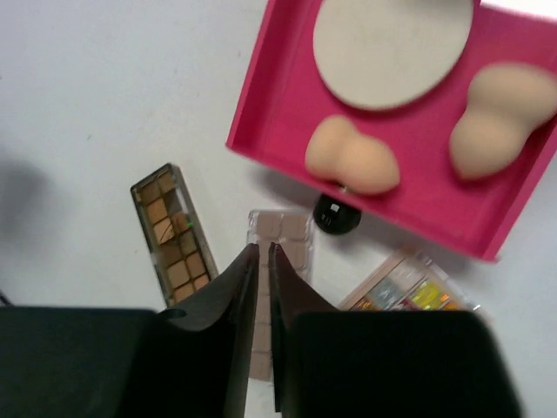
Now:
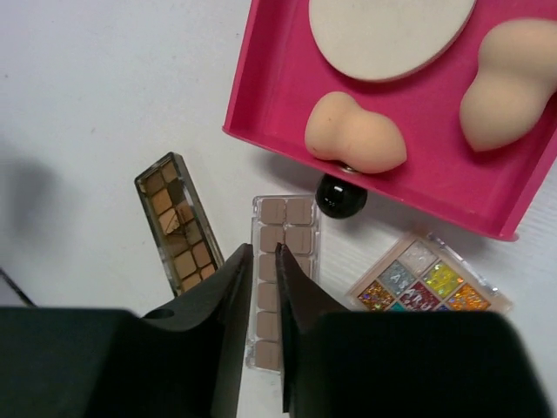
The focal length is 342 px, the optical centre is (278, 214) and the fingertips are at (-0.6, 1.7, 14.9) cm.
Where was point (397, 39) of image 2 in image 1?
[394, 73]
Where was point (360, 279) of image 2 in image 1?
[351, 294]
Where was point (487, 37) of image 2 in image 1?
[476, 78]
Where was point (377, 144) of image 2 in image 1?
[374, 168]
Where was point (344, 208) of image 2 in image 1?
[339, 225]
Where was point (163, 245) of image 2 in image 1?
[156, 254]
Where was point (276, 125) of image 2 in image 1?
[276, 144]
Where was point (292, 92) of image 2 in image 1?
[294, 113]
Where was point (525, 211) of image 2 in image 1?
[506, 235]
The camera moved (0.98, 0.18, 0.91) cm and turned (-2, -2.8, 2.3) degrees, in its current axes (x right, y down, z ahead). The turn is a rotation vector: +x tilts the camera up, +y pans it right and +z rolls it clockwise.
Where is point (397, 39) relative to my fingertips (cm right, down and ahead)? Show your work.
In image 1: (394, 73)
Lens distortion: small
Without the rotation = (394, 73) rotated by (2, 2.8, -2.3) degrees = (409, 51)
Parallax in x = 409 − 397 = 12 px
Pixels from centre = 409 − 278 = 131 px
Depth = (focal length × move right − pixels from centre × move ahead) ÷ parallax = (342 × 0.98 − 131 × 0.91) ÷ 12 = (335.16 − 119.21) ÷ 12 = 215.95 ÷ 12 = 18.0 cm
Right of the camera = (x − centre x) × depth ÷ focal length = (397 − 278) × 18.0 ÷ 342 = 6.3 cm
Down from the camera = (y − centre y) × depth ÷ focal length = (39 − 214) × 18.0 ÷ 342 = -9.2 cm
Offset = (right, down, depth) − fingertips = (6.3, -9.2, 18.0) − (-0.6, 1.7, 14.9) = (6.9, -10.9, 3.1) cm
Between the fingers? no
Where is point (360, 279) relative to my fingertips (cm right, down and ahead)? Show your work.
In image 1: (351, 294)
Lens distortion: small
Without the rotation = (351, 294) rotated by (2, 2.8, -2.3) degrees = (371, 279)
Parallax in x = 371 − 360 = 11 px
Pixels from centre = 371 − 278 = 93 px
Depth = (focal length × move right − pixels from centre × move ahead) ÷ parallax = (342 × 0.98 − 93 × 0.91) ÷ 11 = (335.16 − 84.63) ÷ 11 = 250.53 ÷ 11 = 22.8 cm
Right of the camera = (x − centre x) × depth ÷ focal length = (360 − 278) × 22.8 ÷ 342 = 5.5 cm
Down from the camera = (y − centre y) × depth ÷ focal length = (279 − 214) × 22.8 ÷ 342 = 4.3 cm
Offset = (right, down, depth) − fingertips = (5.5, 4.3, 22.8) − (-0.6, 1.7, 14.9) = (6.1, 2.6, 7.9) cm
Between the fingers? no
